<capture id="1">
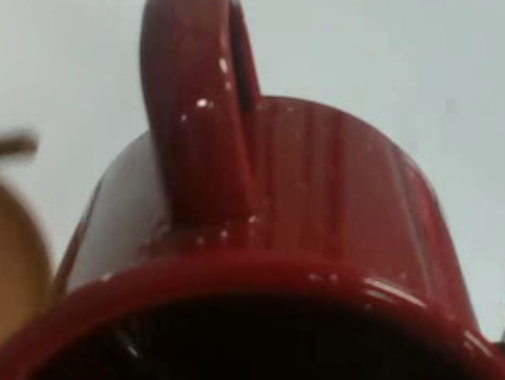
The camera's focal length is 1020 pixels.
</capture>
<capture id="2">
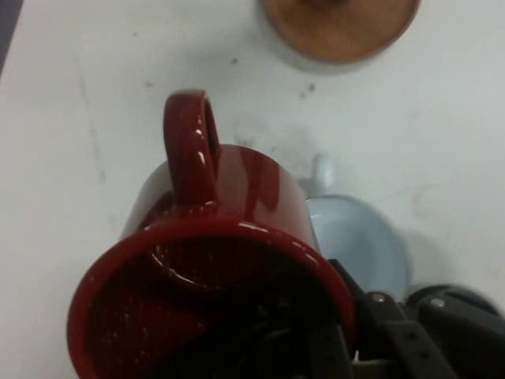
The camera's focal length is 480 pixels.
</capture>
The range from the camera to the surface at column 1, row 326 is 46.9 cm.
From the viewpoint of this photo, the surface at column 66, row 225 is 47.0 cm away.
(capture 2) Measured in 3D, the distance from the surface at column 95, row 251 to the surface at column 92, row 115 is 13.6 cm.
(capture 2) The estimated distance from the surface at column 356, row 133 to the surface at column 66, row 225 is 29.4 cm.
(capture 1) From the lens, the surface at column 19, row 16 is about 56.2 cm away.
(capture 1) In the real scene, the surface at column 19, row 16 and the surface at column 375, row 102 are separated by 19.9 cm, point to point.
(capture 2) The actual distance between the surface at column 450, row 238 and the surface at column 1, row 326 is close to 43.3 cm.
